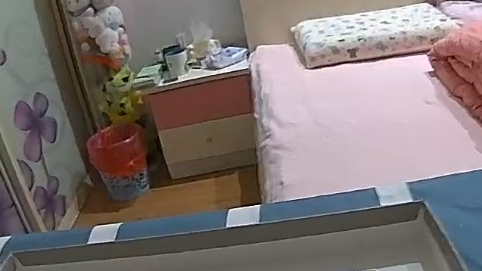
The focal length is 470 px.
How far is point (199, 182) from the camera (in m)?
2.090
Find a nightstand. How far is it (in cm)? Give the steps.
Pixel: (202, 116)
Edge pixels: (194, 70), (213, 171)
Size in the image = √((213 − 194)² + (171 − 70)²) = 103 px
Real size ≈ 46.3 cm
Depth = focal length × real size ÷ size in the image = 470 × 46.3 ÷ 103 = 211.3 cm
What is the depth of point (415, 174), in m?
1.001
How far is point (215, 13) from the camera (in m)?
2.156
